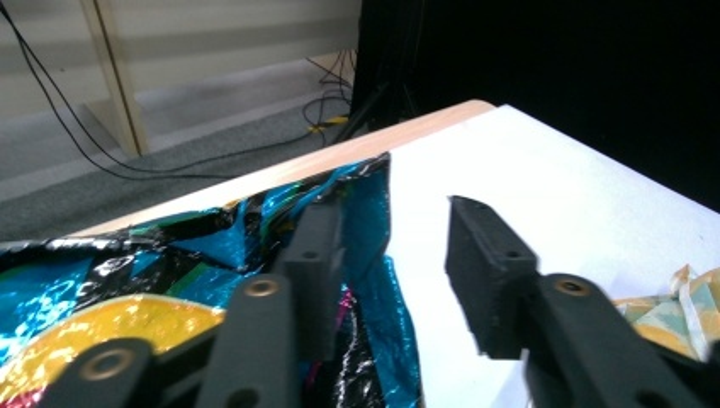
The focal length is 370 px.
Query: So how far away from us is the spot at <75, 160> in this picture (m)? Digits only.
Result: 1.23
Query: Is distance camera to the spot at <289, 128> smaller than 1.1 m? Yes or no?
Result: no
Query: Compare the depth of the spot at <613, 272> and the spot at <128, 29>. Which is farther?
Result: spot at <128, 29>
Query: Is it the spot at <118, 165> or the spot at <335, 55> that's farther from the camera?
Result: spot at <335, 55>
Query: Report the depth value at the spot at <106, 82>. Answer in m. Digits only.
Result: 1.13
